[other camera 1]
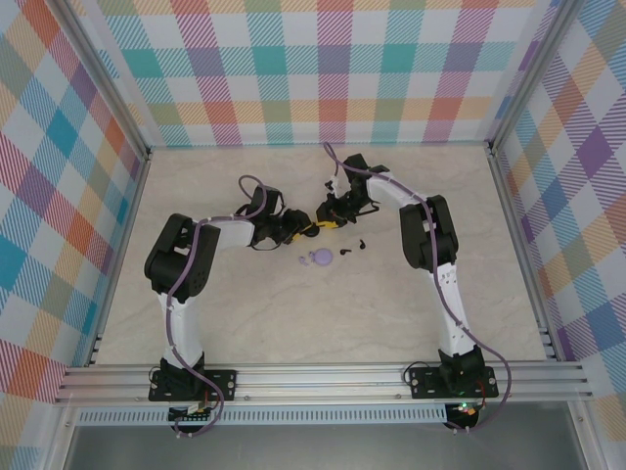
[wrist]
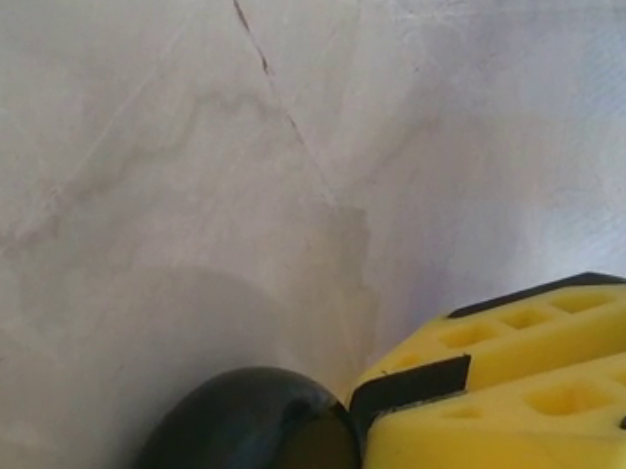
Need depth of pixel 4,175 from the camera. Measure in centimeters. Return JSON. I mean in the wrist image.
{"result_cm": 7.4}

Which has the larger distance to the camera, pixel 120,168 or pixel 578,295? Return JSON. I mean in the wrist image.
{"result": "pixel 578,295"}

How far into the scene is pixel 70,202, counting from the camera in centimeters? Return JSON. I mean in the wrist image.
{"result_cm": 8.2}

